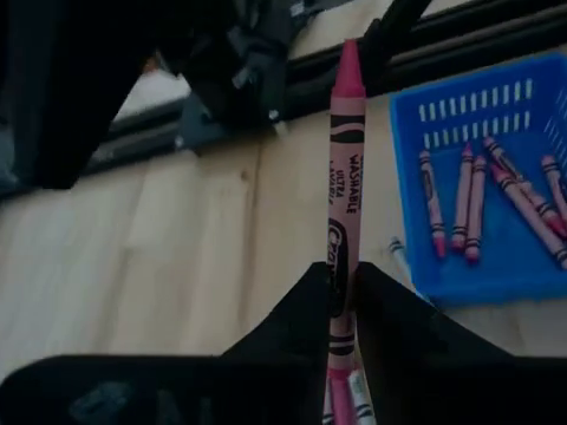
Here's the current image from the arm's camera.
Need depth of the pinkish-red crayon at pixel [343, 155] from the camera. Around 0.091 m.
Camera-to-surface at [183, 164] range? Around 0.417 m.
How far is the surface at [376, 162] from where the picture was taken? Around 0.313 m.
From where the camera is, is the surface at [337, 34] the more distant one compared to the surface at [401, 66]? Yes.
